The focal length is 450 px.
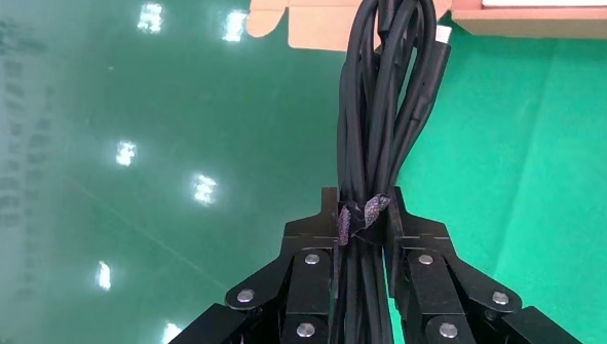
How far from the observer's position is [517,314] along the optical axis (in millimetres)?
98

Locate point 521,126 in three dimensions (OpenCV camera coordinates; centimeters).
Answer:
(13.8, -2.9, 27.4)

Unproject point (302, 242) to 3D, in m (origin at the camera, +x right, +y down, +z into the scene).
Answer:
(0.000, 0.021, 0.133)

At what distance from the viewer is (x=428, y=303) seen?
10.0cm

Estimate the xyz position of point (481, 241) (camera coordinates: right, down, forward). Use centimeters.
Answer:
(11.8, 4.6, 28.6)

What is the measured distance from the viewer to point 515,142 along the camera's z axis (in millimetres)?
276

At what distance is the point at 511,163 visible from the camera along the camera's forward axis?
276 millimetres

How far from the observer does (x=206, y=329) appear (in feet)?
0.318

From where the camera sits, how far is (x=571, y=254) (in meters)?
0.250

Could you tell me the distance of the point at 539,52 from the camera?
271mm

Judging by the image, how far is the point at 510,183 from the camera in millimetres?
275

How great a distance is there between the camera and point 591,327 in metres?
0.241
